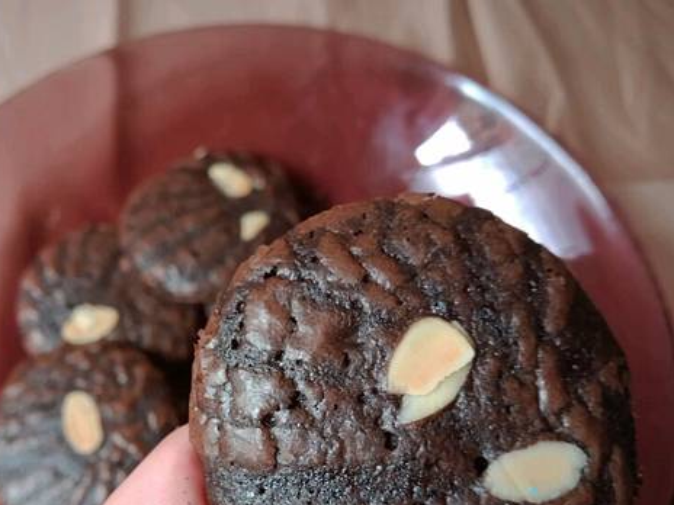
Report the longest visible dimension of the sliced almond on cookie @ column 536, row 472. -> Judging from the image, the sliced almond on cookie @ column 536, row 472 is about 0.015 m long.
the sliced almond on cookie @ column 536, row 472, width -> The estimated width of the sliced almond on cookie @ column 536, row 472 is 0.008 m.
Find the depth of the chocolate brownie cookie @ column 417, row 421. -> The chocolate brownie cookie @ column 417, row 421 is at a depth of 0.184 m.
